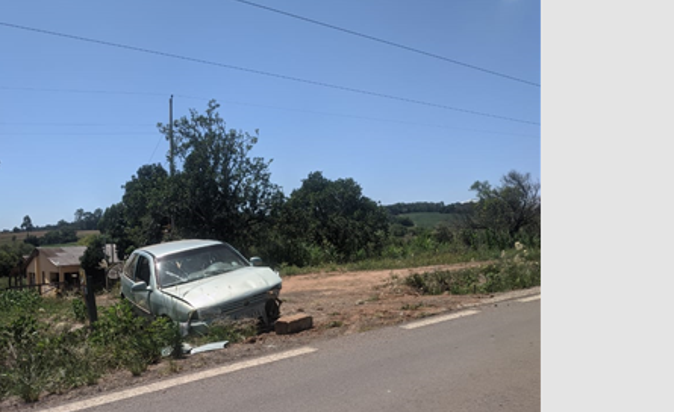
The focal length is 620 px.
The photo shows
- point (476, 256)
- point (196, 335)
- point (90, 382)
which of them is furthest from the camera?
point (476, 256)

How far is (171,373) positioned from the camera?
18.3ft

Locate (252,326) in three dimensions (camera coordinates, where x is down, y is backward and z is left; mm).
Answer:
(1548, -7876, 1084)

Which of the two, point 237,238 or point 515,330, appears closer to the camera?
point 515,330

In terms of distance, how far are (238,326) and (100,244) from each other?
14.2 meters

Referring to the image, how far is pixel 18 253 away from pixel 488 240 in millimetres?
16422

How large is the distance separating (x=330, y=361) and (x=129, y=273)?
4.54m

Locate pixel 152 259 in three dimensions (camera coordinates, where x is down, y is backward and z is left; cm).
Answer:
(76, -863, 263)

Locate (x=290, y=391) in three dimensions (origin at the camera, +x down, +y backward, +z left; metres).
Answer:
(1.49, -4.92, 0.37)

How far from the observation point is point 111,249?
13.9 m

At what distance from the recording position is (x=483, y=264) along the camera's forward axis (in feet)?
57.0

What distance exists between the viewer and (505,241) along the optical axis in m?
22.3

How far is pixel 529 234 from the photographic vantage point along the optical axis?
19.9m

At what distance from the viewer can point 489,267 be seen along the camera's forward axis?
14748 millimetres

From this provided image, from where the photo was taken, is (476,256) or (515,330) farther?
(476,256)

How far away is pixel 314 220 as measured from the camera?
111 feet

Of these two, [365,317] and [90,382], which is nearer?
[90,382]

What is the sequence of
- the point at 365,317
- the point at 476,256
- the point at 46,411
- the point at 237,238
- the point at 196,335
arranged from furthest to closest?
the point at 237,238, the point at 476,256, the point at 365,317, the point at 196,335, the point at 46,411

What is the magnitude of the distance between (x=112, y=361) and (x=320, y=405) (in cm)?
252

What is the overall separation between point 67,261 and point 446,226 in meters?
16.7

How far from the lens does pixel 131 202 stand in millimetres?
27334

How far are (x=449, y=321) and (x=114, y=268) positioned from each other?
9137 millimetres

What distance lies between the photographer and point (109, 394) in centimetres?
486
